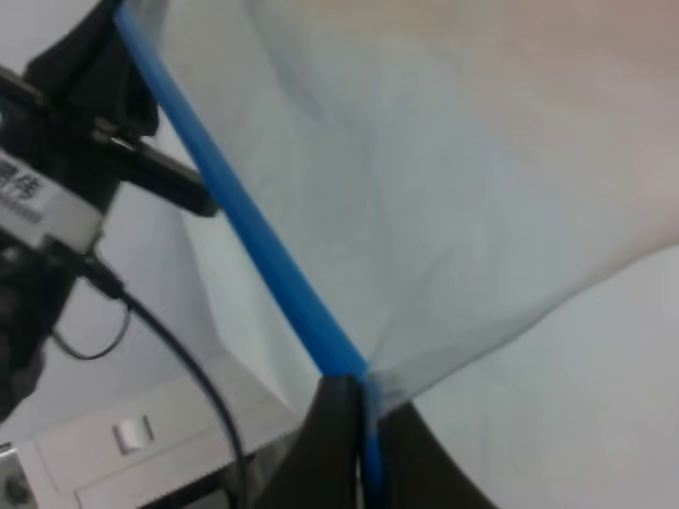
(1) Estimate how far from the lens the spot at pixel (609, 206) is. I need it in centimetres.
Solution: approx. 20.8 cm
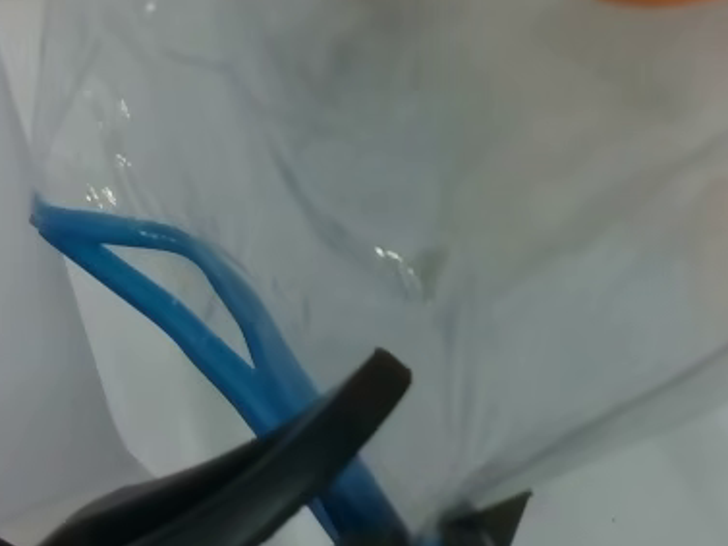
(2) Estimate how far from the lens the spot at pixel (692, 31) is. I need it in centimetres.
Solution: approx. 21.1 cm
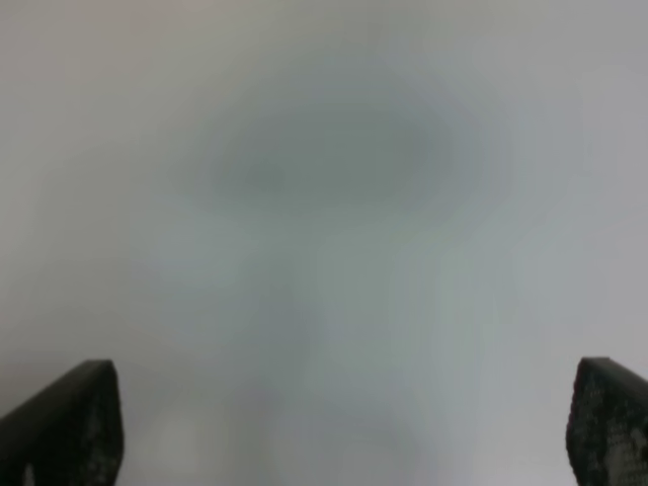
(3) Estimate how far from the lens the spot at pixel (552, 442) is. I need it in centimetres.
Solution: approx. 23.3 cm
